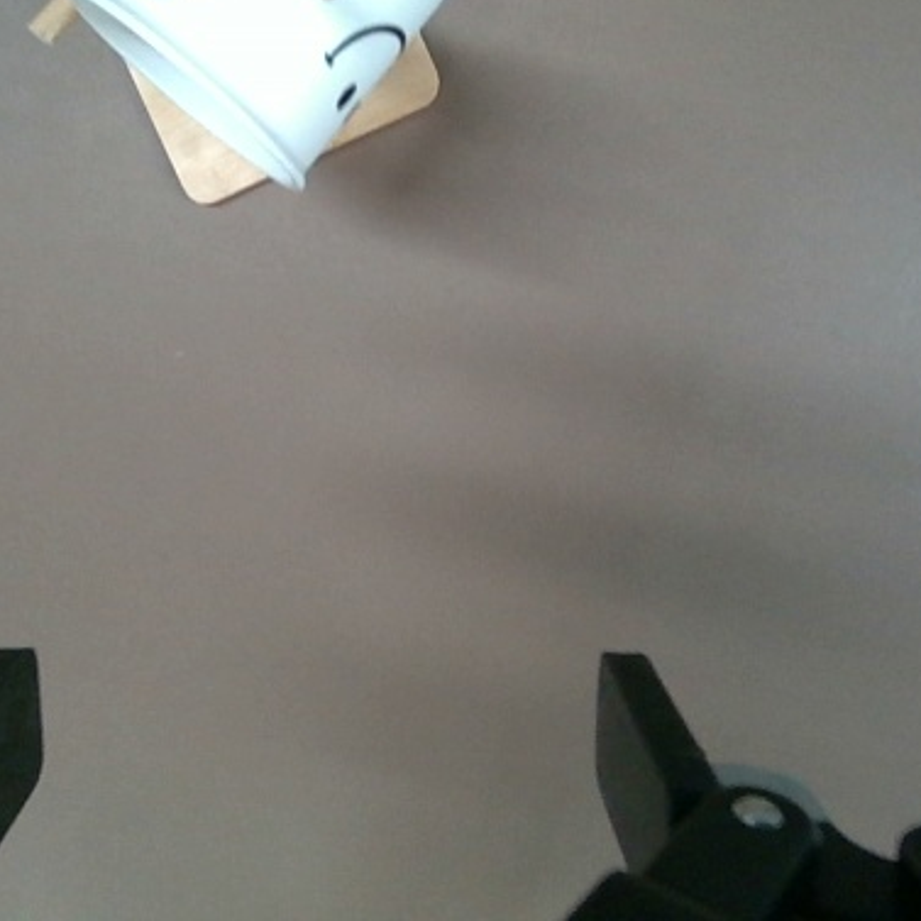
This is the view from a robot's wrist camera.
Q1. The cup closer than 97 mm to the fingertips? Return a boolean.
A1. false

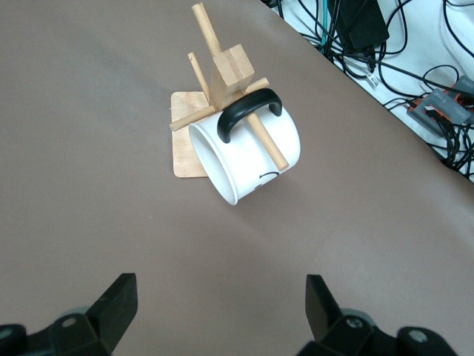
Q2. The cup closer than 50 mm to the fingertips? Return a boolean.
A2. false

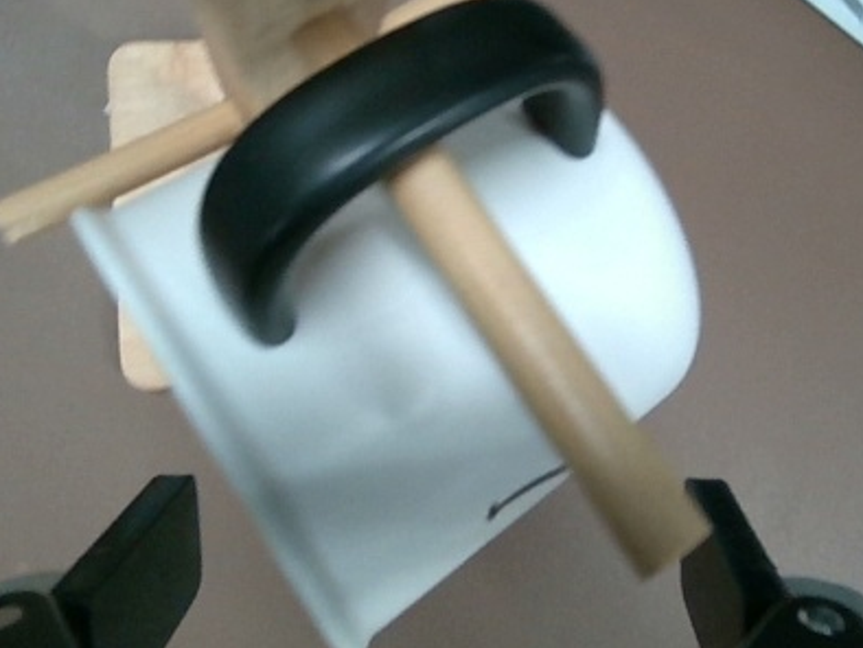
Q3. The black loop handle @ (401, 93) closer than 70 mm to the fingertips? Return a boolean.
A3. false

